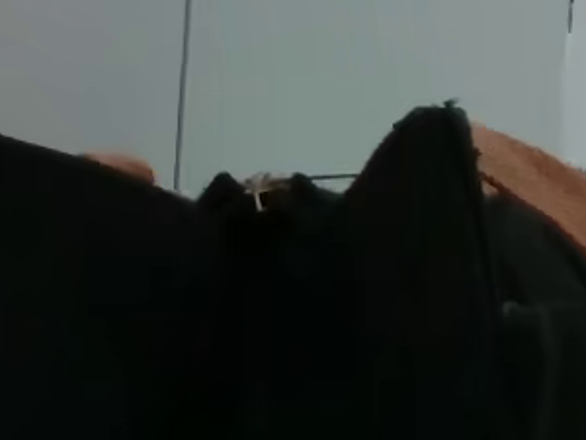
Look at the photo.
### What's the distance from my viewpoint to the spot at (x=16, y=106), in m?
0.533

### ok so the spot at (x=86, y=102) and the spot at (x=542, y=126), which one is further away from the camera in this shot
spot at (x=542, y=126)

### Please tell me the depth of the spot at (x=67, y=20) as seen from the camera. Use m.
0.551

### Tell me the distance between the spot at (x=16, y=106) and the spot at (x=569, y=153). Use m.
0.541

### dist the spot at (x=92, y=49) to the spot at (x=86, y=102), in m?
0.026

### I need to know which is nearer the camera, the spot at (x=92, y=49) or the spot at (x=569, y=153).
spot at (x=92, y=49)

### Depth of the spot at (x=43, y=118) from the viewer, in m?
0.546

